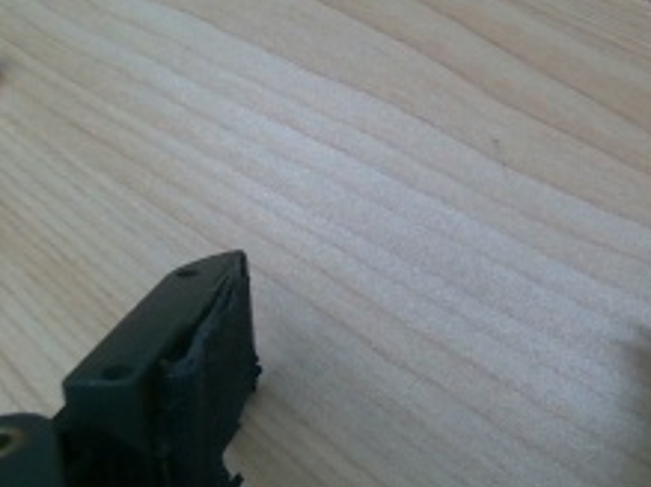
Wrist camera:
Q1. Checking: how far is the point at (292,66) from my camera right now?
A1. Around 141 mm

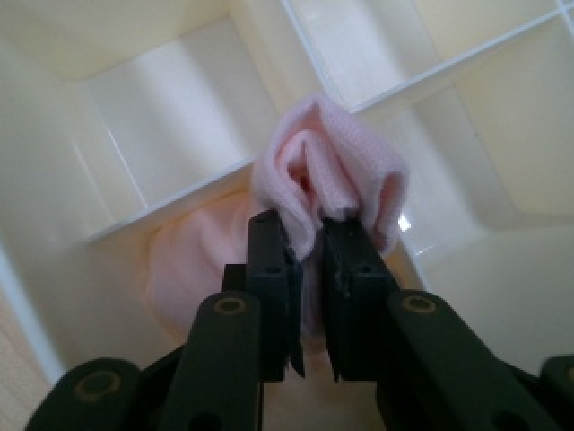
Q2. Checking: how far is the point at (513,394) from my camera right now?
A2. Around 51 mm

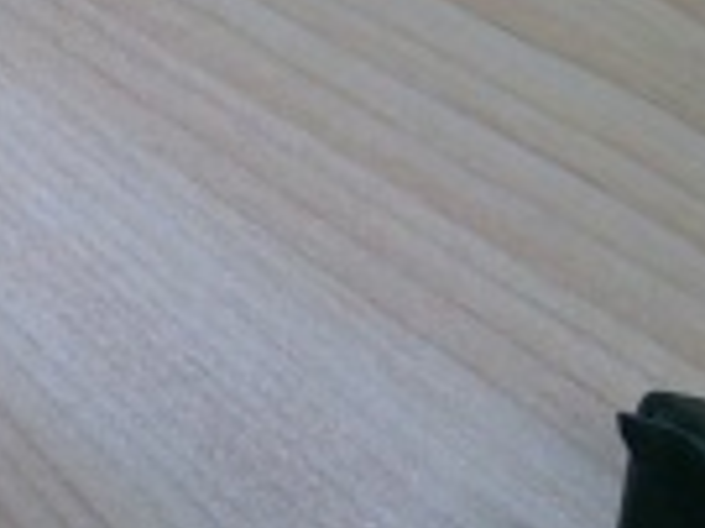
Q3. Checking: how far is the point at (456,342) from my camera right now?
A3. Around 121 mm

